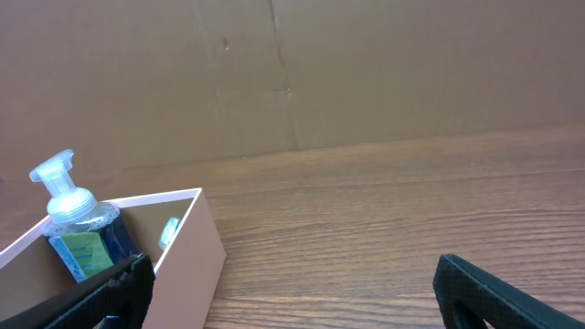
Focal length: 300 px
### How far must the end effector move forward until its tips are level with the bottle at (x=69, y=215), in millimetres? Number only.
184

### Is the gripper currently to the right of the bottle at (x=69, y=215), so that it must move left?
yep

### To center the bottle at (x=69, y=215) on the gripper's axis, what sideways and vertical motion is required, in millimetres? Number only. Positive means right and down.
[-233, 106]

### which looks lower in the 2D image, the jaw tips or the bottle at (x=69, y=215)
the jaw tips

